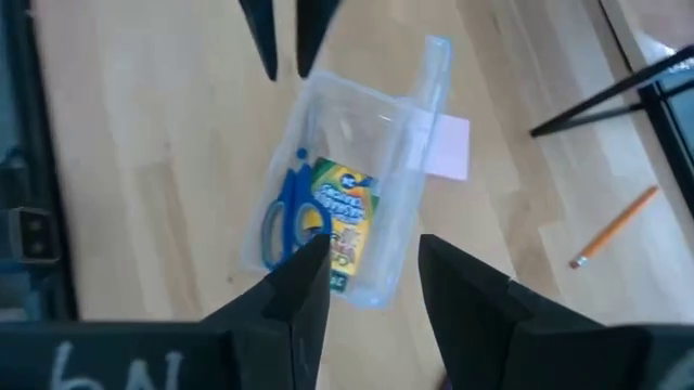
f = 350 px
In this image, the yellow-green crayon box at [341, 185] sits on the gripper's left.
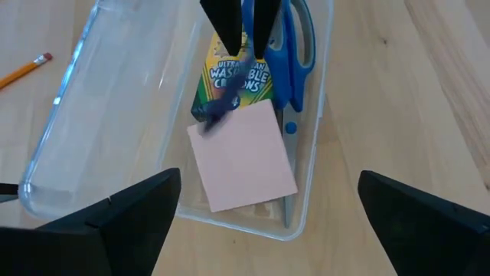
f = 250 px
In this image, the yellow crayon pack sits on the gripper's left.
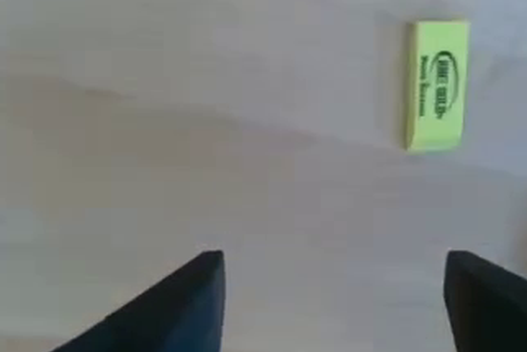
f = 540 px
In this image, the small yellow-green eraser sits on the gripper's right.
